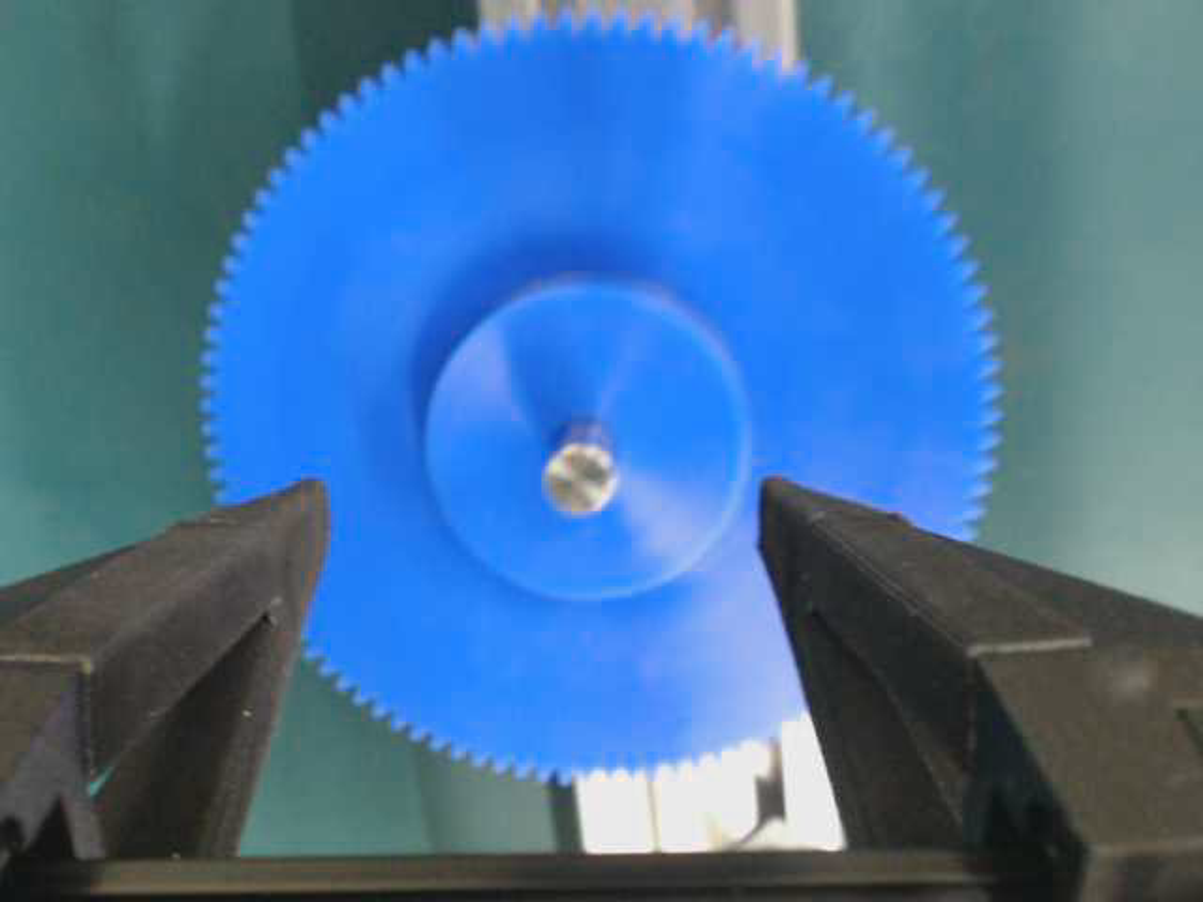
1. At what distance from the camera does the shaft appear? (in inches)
approx. 8 inches
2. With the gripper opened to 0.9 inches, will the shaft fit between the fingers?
yes
